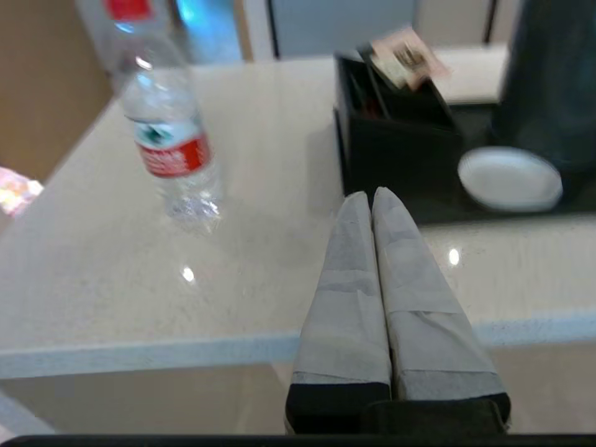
the surface at (565, 413) camera range: 1052 millimetres.
the surface at (303, 187) camera range: 464 millimetres.
the surface at (240, 406) camera range: 1133 millimetres.
the surface at (147, 281) camera range: 382 millimetres.
the surface at (100, 246) camera range: 426 millimetres.
